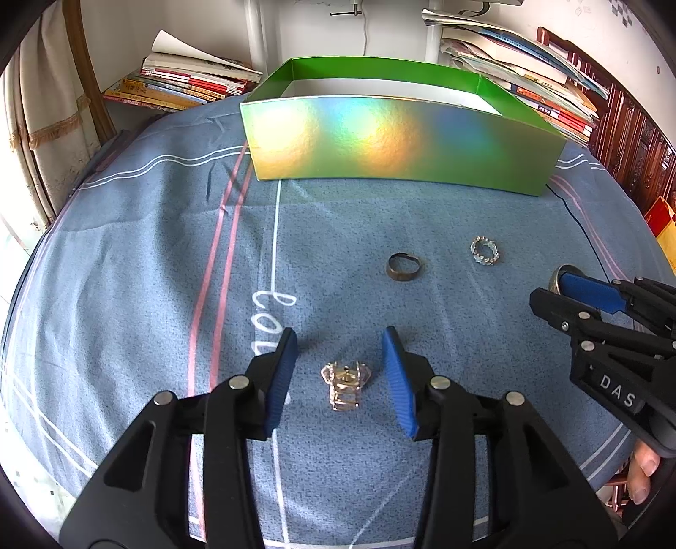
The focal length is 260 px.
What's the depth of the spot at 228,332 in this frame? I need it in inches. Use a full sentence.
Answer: The distance from the camera to the spot at 228,332 is 5.1 in.
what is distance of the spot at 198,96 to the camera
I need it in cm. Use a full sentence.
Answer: Looking through the camera, the spot at 198,96 is about 33.1 cm away.
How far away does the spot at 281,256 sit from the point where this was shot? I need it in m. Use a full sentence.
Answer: In this image, the depth of the spot at 281,256 is roughly 0.160 m.
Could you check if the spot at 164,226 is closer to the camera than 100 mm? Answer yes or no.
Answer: no
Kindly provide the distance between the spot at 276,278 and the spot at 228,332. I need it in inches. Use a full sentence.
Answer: As the crow flies, the spot at 276,278 to the spot at 228,332 is 1.7 in.
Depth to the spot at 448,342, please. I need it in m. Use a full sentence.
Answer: The distance from the camera to the spot at 448,342 is 0.126 m.
